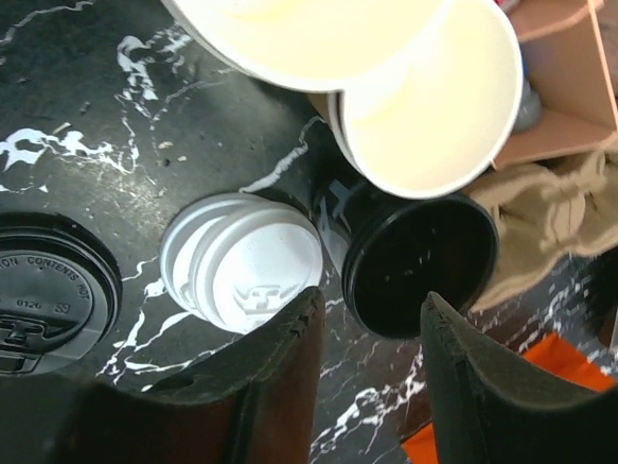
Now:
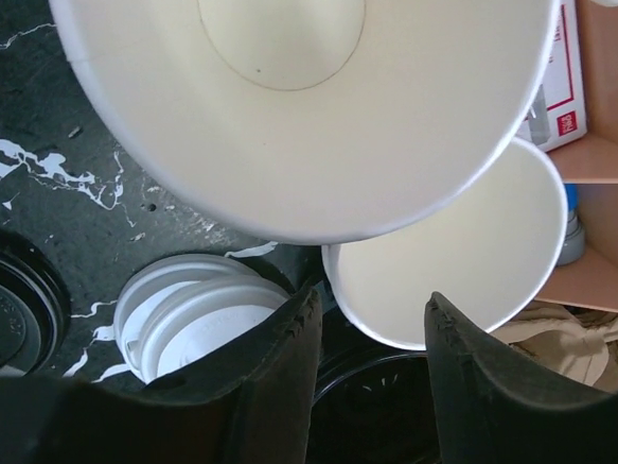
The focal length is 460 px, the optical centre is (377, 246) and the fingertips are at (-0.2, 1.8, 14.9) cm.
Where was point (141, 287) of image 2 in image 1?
[177, 235]
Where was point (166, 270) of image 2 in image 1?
[194, 214]
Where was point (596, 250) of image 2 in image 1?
[551, 108]
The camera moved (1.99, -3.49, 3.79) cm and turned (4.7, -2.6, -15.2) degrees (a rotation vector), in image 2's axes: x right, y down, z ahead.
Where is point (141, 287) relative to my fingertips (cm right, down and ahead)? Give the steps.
Match in image 1: (177, 235)
Lens distortion: small
Corrected for the turn = (177, 235) rotated by (-4.7, 2.6, 15.2) degrees = (206, 224)
Disparity in x = 206 - 141 = 65 px
Pixels from centre = 206 - 377 = -171 px
Depth = (focal length · move right - pixels from centre · move ahead) / disparity = (460 · 1.99 - (-171) · 3.79) / 65 = (915.4 - (-648.09)) / 65 = 1563.49 / 65 = 24.1 cm
Right of the camera = (x - centre x) · depth / focal length = (141 - 377) · 24.1 / 460 = -12.4 cm
Down from the camera = (y - centre y) · depth / focal length = (287 - 246) · 24.1 / 460 = 2.1 cm
From the fingertips = (right, down, depth) - fingertips = (-12.4, 2.1, 24.1) - (-0.2, 1.8, 14.9) = (-12.2, 0.3, 9.2) cm
Between the fingers? no
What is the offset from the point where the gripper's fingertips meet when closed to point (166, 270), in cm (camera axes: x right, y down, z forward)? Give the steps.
Match in image 1: (194, 214)
Lens distortion: small
Corrected for the turn = (194, 214) rotated by (-4.7, 2.6, 15.2) degrees = (228, 209)
Disparity in x = 228 - 166 = 62 px
Pixels from centre = 228 - 377 = -149 px
Depth = (focal length · move right - pixels from centre · move ahead) / disparity = (460 · 1.99 - (-149) · 3.79) / 62 = (915.4 - (-564.71)) / 62 = 1480.11 / 62 = 23.9 cm
Right of the camera = (x - centre x) · depth / focal length = (166 - 377) · 23.9 / 460 = -11.0 cm
Down from the camera = (y - centre y) · depth / focal length = (270 - 246) · 23.9 / 460 = 1.2 cm
From the fingertips = (right, down, depth) - fingertips = (-11.0, 1.2, 23.9) - (-0.2, 1.8, 14.9) = (-10.8, -0.6, 9.0) cm
Between the fingers? no
